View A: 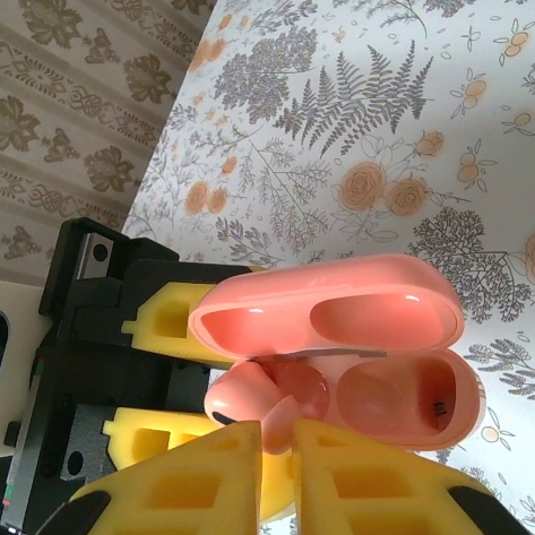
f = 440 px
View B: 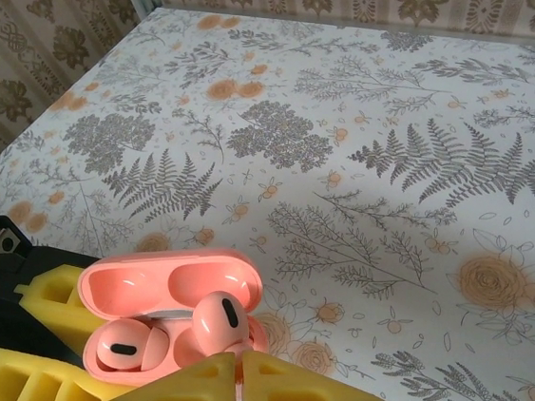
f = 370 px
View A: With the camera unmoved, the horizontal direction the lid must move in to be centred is left.
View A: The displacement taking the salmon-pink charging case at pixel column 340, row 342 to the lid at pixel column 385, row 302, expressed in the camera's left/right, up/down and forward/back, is 1 centimeter to the right, 1 centimeter up and 1 centimeter back.
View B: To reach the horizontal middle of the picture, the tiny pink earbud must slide right.
